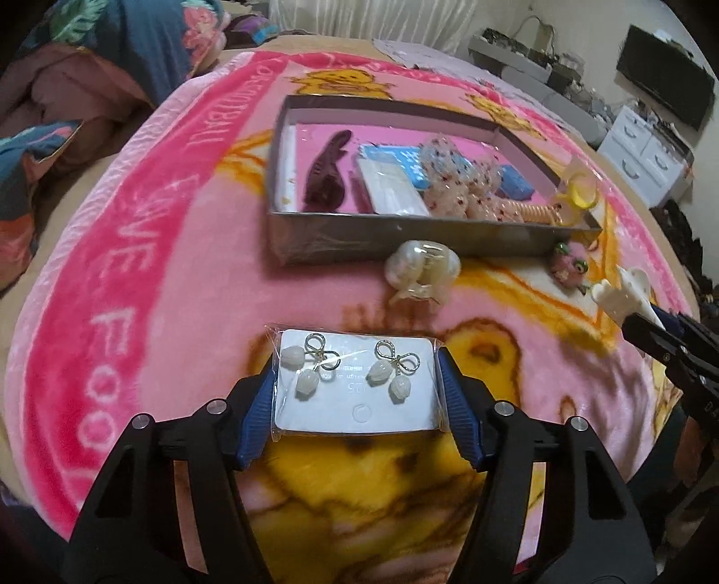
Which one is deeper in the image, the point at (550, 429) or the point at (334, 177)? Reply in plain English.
Ranking the point at (334, 177) and the point at (550, 429) by depth, the farther comes out as the point at (334, 177).
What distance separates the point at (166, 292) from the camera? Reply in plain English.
The point at (166, 292) has a depth from the camera of 137 mm.
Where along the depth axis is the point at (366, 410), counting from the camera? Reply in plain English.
The point at (366, 410) sits 95 mm from the camera.
